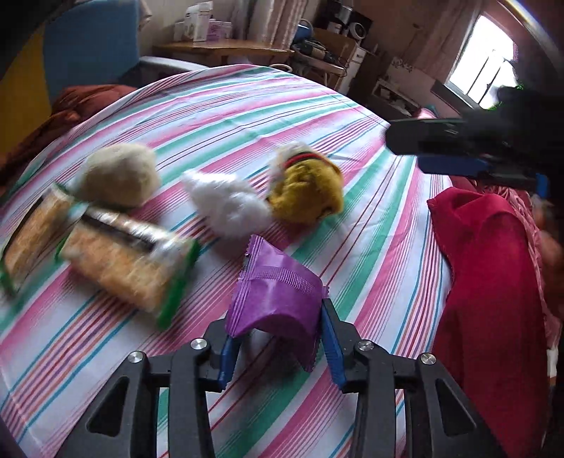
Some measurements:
Depth to the spot at pixel column 337, row 164, please. In centimeters, please. Roughly is fine.
Answer:
24 centimetres
Does the camera see the spot at pixel column 169, row 312 at a greater distance than the spot at pixel column 173, row 183?
Answer:
no
Tell me the distance from the camera to the spot at pixel column 439, row 341. In centimeters, please. Roughly is fine.
Answer:
12 centimetres
Tell me the distance from the viewpoint to the spot at pixel column 361, row 136. In centimeters, please. Roughly is fine.
Answer:
32 centimetres
Compute the depth of the spot at pixel column 272, row 118 in camera coordinates. In centimeters, please. Roughly is fine.
Answer:
27 centimetres
